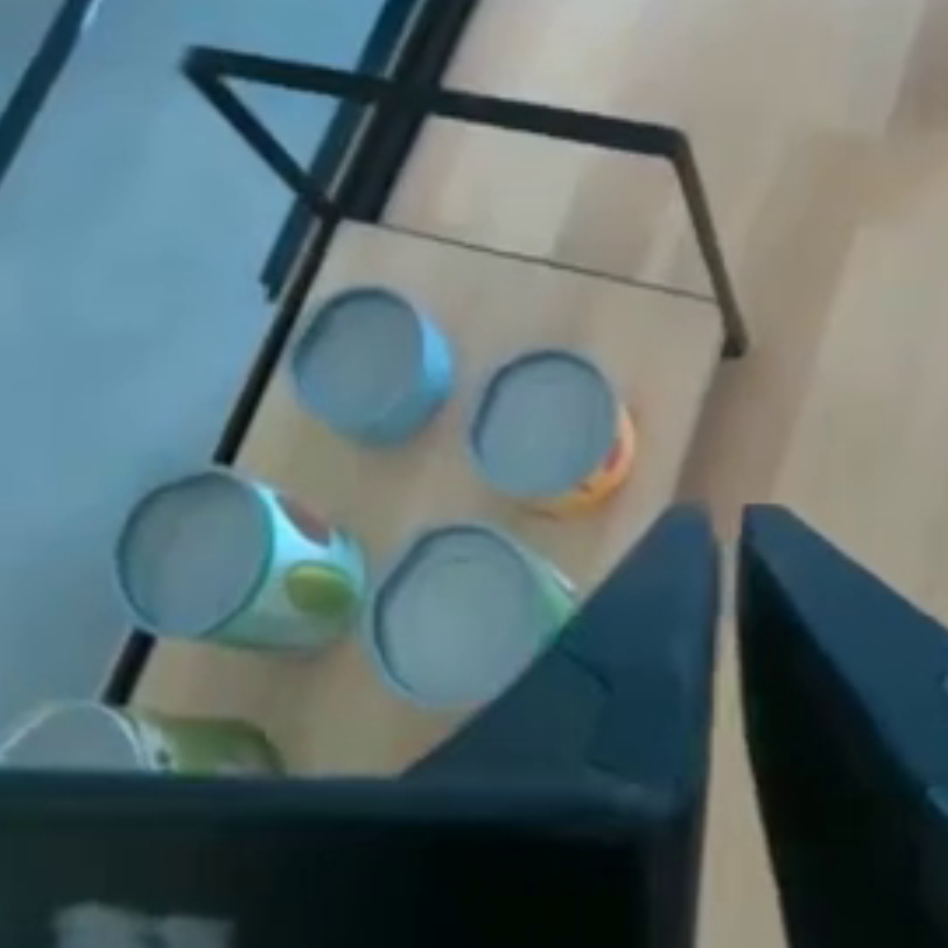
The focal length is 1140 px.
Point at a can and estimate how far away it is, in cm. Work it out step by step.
Position in the image: (239, 571)
Opposite edges: (229, 646), (254, 480)
Apparent size = sqrt((254 - 229)**2 + (646 - 480)**2) = 168 px
Actual size ~ 6.1 cm
Depth = focal length * actual size / apparent size = 1140 * 6.1 / 168 = 41.4 cm
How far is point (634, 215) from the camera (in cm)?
56.9
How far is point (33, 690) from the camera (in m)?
1.489
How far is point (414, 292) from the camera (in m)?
0.531
